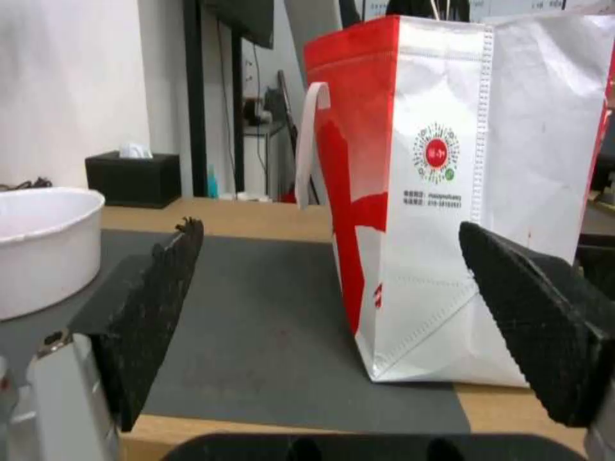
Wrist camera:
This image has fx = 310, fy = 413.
[INFO] the white round bowl at (40, 249) depth estimate (inches): 16
[INFO] 3D distance between the takeout bag at (461, 193) and the white round bowl at (40, 249) (inches): 20
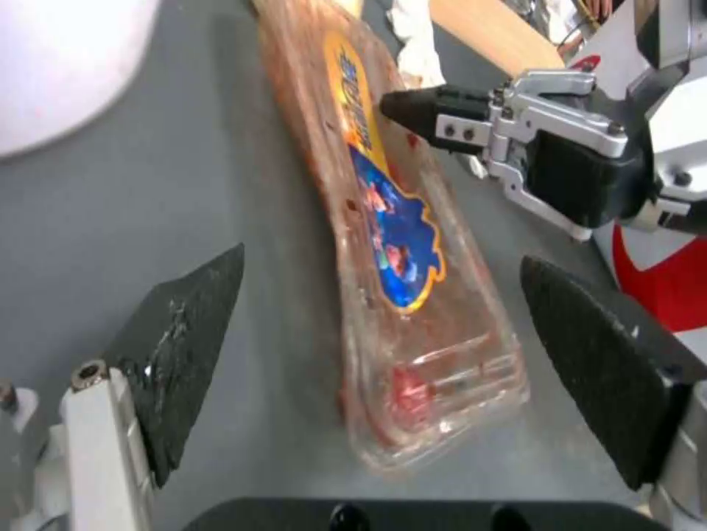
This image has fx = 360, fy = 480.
[INFO] the bowl at (59, 66) depth estimate (inches): 5
[INFO] 3D distance between the bowl at (59, 66) and the spot at pixel (557, 92) (inches): 9
